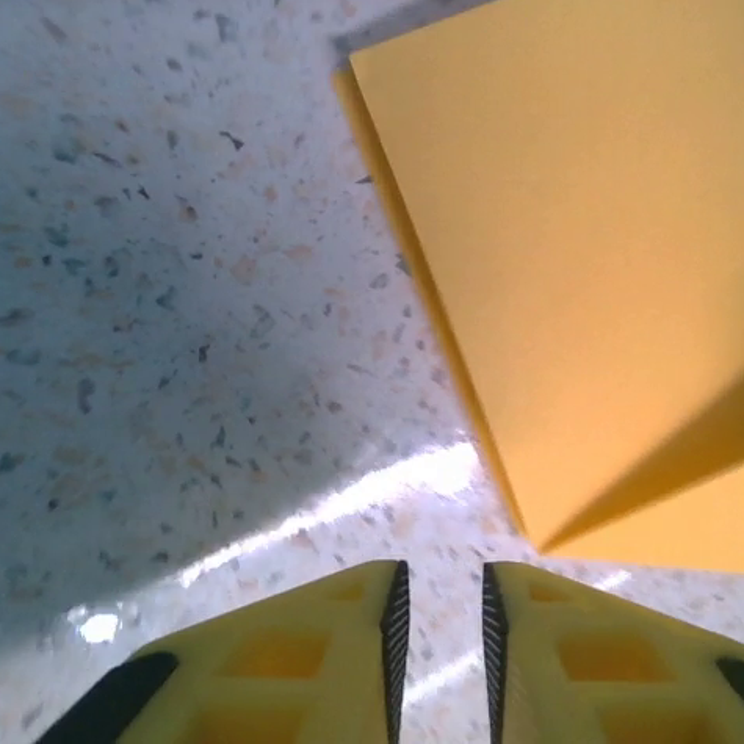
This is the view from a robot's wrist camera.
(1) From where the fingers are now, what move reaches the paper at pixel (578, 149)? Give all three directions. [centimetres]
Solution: 2.5 cm to the right / 5.7 cm up / 5.9 cm forward
